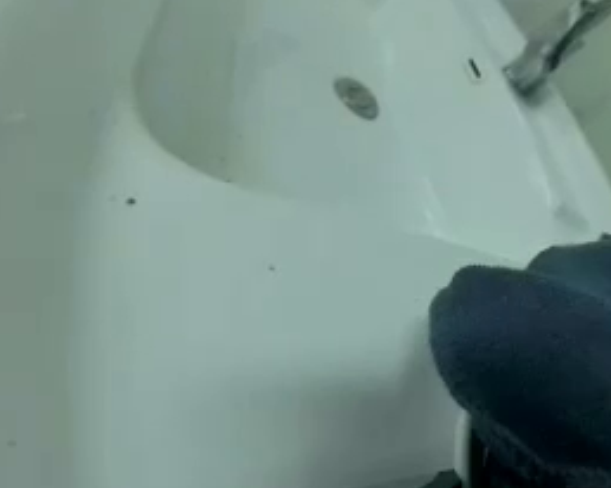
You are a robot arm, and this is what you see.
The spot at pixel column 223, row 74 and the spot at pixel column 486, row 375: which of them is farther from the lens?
the spot at pixel column 223, row 74
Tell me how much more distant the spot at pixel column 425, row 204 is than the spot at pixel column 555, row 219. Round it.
approx. 5 in
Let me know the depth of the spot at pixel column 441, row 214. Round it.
approx. 15 in
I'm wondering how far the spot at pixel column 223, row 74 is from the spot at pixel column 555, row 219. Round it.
approx. 14 in
